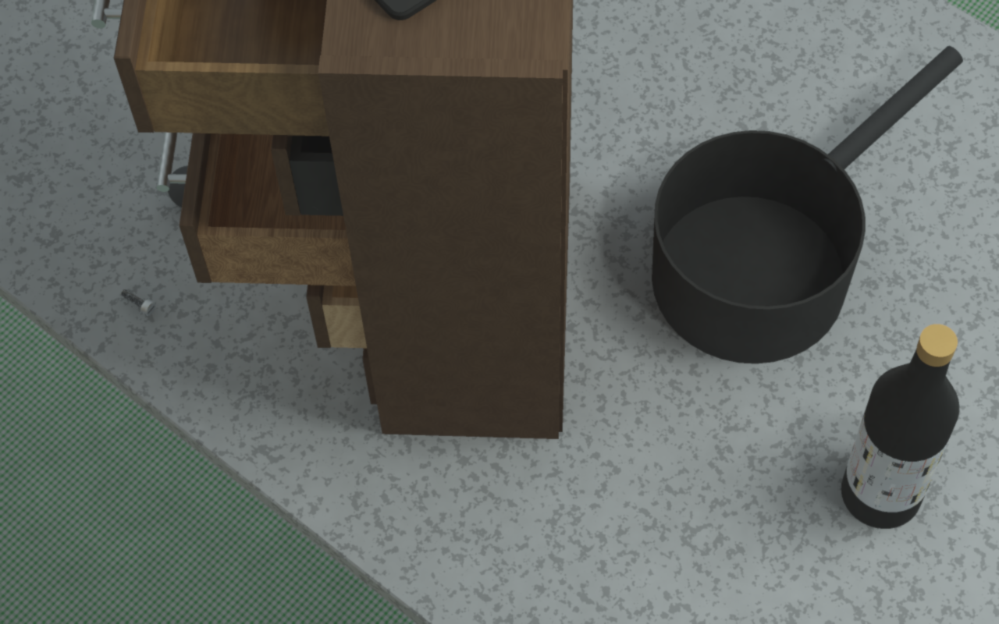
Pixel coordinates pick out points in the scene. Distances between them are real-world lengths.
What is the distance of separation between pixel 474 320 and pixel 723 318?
0.284 meters

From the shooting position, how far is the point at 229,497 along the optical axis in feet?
8.604

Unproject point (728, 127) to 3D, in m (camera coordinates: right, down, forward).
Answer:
(0.240, -0.193, 2.000)

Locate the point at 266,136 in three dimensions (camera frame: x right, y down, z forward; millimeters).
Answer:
(-209, -157, 1710)

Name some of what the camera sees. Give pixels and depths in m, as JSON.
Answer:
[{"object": "bottle", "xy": [903, 434], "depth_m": 1.612}]

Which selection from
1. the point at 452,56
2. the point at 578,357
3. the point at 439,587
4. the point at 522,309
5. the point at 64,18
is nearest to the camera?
the point at 452,56

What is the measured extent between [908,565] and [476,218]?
0.571 m

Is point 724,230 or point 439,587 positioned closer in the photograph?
point 439,587

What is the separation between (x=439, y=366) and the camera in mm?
1707

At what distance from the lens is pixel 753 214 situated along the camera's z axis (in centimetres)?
194.2

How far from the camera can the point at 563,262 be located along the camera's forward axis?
5.094 ft

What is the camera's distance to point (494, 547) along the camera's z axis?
177.7cm

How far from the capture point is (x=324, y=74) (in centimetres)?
132.7

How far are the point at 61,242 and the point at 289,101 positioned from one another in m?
0.627

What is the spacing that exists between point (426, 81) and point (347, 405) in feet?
1.929

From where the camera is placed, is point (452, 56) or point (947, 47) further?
point (947, 47)

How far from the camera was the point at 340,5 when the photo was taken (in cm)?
135.5

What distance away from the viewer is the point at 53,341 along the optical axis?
108.17 inches
